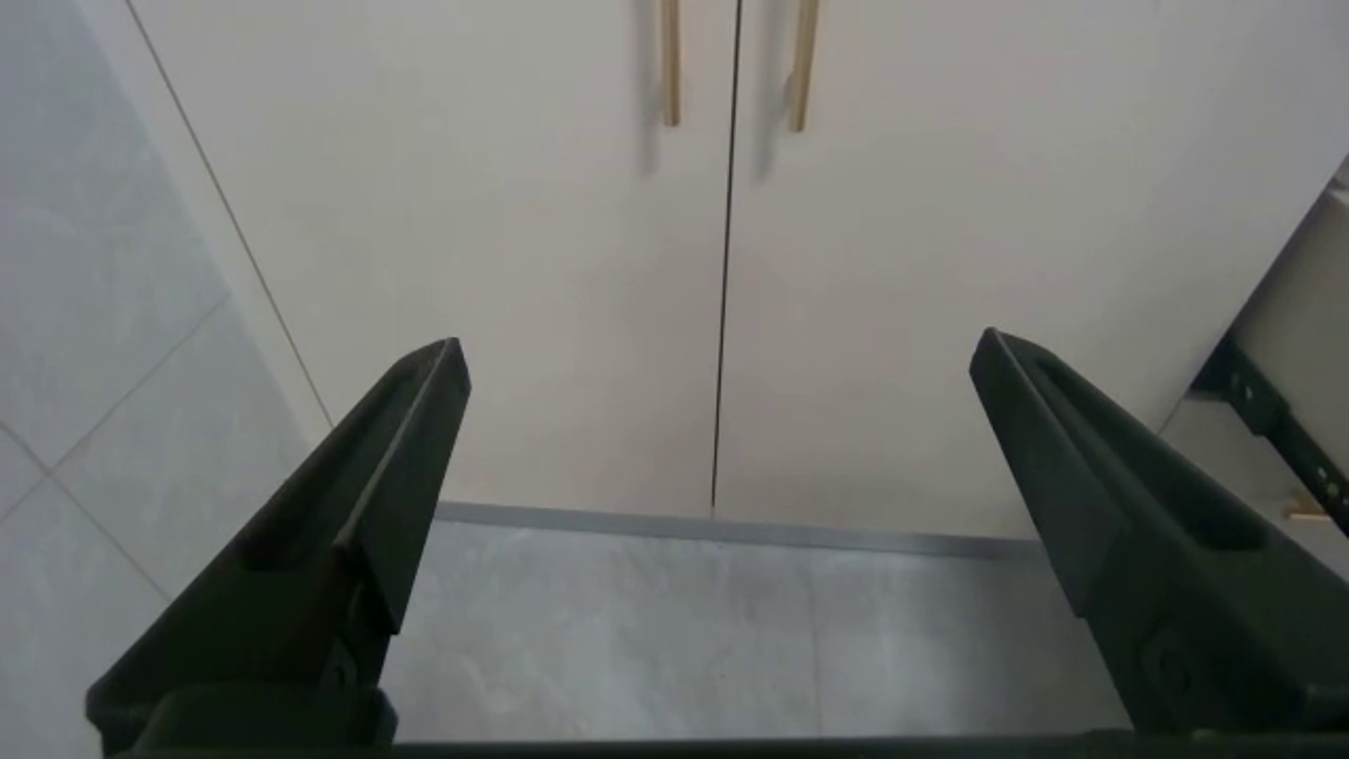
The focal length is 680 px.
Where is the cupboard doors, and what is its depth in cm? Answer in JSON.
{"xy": [951, 251], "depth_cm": 48.8}
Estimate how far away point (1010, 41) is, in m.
0.391
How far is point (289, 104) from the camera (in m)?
0.464
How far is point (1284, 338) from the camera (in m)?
0.464
